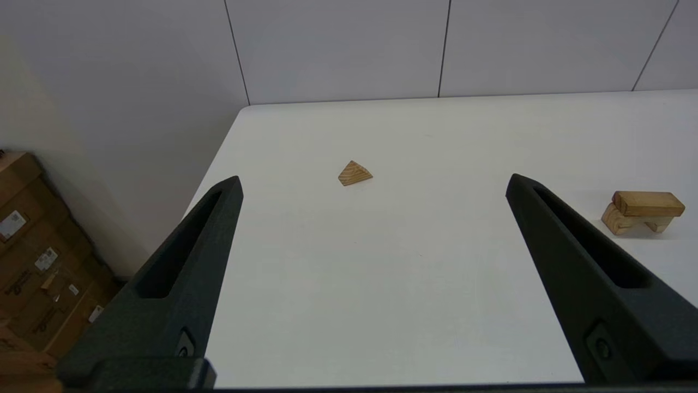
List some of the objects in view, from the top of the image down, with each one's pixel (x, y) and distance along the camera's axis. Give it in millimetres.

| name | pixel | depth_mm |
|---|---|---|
| brown cardboard box | [17, 169] | 842 |
| triangular wooden block | [353, 173] | 534 |
| rectangular wooden block | [630, 203] | 403 |
| brown cardboard box | [24, 209] | 864 |
| brown cardboard box | [35, 238] | 900 |
| brown cardboard box | [62, 254] | 986 |
| brown cardboard box | [44, 314] | 936 |

